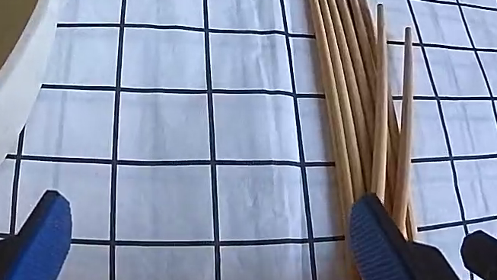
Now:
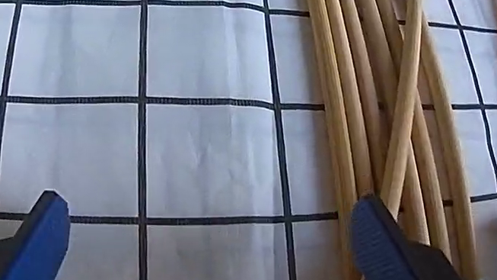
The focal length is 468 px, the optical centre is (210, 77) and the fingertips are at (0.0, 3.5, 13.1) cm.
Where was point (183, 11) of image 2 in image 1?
[236, 97]
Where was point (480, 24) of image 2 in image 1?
[454, 93]
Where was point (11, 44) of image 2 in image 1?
[115, 122]
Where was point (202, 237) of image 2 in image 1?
[255, 253]
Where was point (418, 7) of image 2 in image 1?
[407, 84]
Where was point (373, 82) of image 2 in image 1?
[369, 143]
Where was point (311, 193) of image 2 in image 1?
[327, 223]
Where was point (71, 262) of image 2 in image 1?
[169, 271]
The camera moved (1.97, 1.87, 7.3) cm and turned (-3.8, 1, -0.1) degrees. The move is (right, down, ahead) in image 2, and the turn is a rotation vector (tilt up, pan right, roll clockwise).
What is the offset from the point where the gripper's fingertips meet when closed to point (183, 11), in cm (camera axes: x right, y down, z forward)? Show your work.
In image 1: (236, 97)
Lens distortion: small
Without the rotation = (236, 97) rotated by (3.8, -1, 0.1) degrees = (228, 66)
Shift in y = 66 - 11 = 55 px
Pixels from centre = 66 - 77 = -11 px
Depth = (focal length * move down - pixels from centre * move ahead) / shift = (468 * 1.87 - (-11) * 7.3) / 55 = (875.16 - (-80.3)) / 55 = 955.46 / 55 = 17.4 cm
Right of the camera = (x - centre x) * depth / focal length = (183 - 210) * 17.4 / 468 = -1.0 cm
Down from the camera = (y - centre y) * depth / focal length = (11 - 77) * 17.4 / 468 = -2.5 cm
From the fingertips = (right, down, depth) - fingertips = (-1.0, -2.5, 17.4) - (0.0, 3.5, 13.1) = (-1.0, -6.0, 4.3) cm
Is that point where the fingertips would close? no
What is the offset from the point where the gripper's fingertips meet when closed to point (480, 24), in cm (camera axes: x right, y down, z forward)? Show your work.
In image 1: (454, 93)
Lens distortion: too large to triangulate
Depth ~ 19.7 cm
Right of the camera ~ 13.0 cm
Down from the camera ~ -2.6 cm
From the fingertips = (right, down, depth) - fingertips = (13.0, -2.6, 19.7) - (0.0, 3.5, 13.1) = (13.0, -6.1, 6.6) cm
Is that point where the fingertips would close? no
